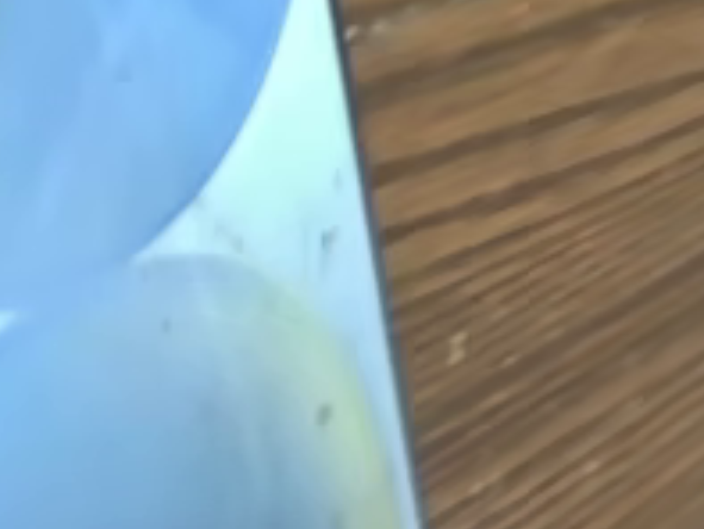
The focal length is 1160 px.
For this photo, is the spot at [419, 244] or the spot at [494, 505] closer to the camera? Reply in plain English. Closer: the spot at [419, 244]
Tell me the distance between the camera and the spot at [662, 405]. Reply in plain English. 15.1 cm, roughly.
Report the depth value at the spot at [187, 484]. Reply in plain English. The spot at [187, 484] sits about 8.6 cm away.
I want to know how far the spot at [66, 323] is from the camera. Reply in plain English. Roughly 7.4 cm from the viewpoint.
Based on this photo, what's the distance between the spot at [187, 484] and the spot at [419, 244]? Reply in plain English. 3.3 cm or so.
